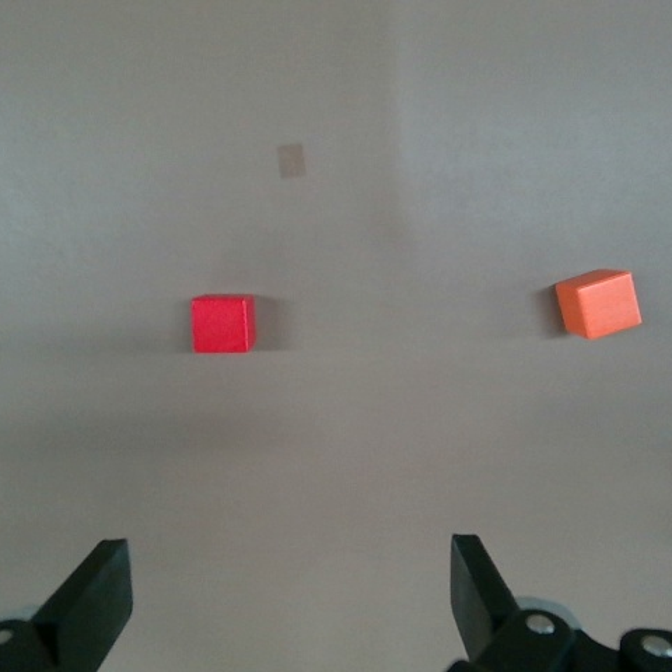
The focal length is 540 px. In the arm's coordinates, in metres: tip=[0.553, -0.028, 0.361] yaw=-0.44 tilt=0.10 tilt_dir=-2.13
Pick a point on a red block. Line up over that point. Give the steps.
Red block: at (221, 315)
Spot straight below the gripper: (321, 336)
Offset right in the picture ≈ -0.085 m
Offset up in the picture ≈ 0.028 m
Picture right, in the arm's axes = (cos(yaw), sin(yaw)) = (cos(-0.44), sin(-0.44)) = (0.905, -0.426)
Picture up, in the arm's axes = (-sin(yaw), cos(yaw)) = (0.426, 0.905)
Move = offset right × picture right + offset up × picture up = -0.085 × (0.905, -0.426) + 0.028 × (0.426, 0.905) = (-0.065, 0.062) m
New position = tip + move = (0.553, -0.028) + (-0.065, 0.062) = (0.488, 0.034) m
Length of the move = √((-0.065)² + 0.062²) = 0.090 m
Already lined up (within 0.02 m)? 0.090 ≥ 0.02, so no
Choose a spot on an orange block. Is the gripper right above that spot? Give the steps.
Orange block: at (598, 300)
Spot straight below the gripper: (321, 336)
Offset right in the picture ≈ 0.243 m
Offset up in the picture ≈ 0.037 m
Picture right, in the arm's axes = (cos(yaw), sin(yaw)) = (cos(-0.44), sin(-0.44)) = (0.905, -0.426)
Picture up, in the arm's axes = (-sin(yaw), cos(yaw)) = (0.426, 0.905)
Move = offset right × picture right + offset up × picture up = 0.243 × (0.905, -0.426) + 0.037 × (0.426, 0.905) = (0.236, -0.070) m
New position = tip + move = (0.553, -0.028) + (0.236, -0.070) = (0.789, -0.098) m
Length of the move = √(0.236² + (-0.070)²) = 0.246 m
Lined up (within 0.02 m)? 0.246 ≥ 0.02, so no
